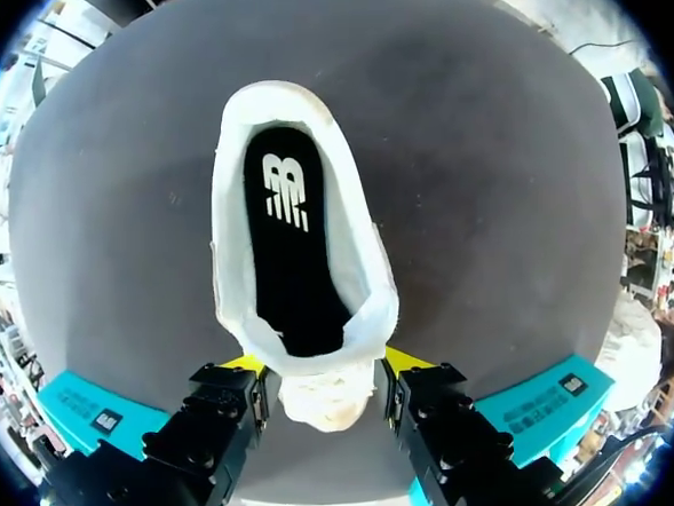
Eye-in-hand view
Query: From the camera, how far is the spot at pixel (536, 227)? Report lengths in centimetres. No need to be exact.
Result: I'd say 23 cm.
Query: From the camera, how far is the spot at pixel (450, 270)? Report lengths in centimetres. No need to be exact.
Result: I'd say 23 cm.
Query: From the camera, how far is the spot at pixel (393, 72)? Report lengths in centimetres. No need to be exact.
Result: I'd say 19 cm.
Query: From the camera, how far is the spot at pixel (439, 294)? Report lengths in centimetres. No need to be exact.
Result: I'd say 23 cm.
Query: From the camera, how far is the spot at pixel (516, 384)? Report lengths in centimetres. No need to be exact.
Result: I'd say 27 cm.
Query: From the camera, how far is the spot at pixel (315, 420)? Report lengths in centimetres. No need to be exact.
Result: I'd say 17 cm.
Query: Camera-to-spot at pixel (484, 251) range? Report lengths in centimetres. No need to be exact.
Result: Estimated at 23 cm.
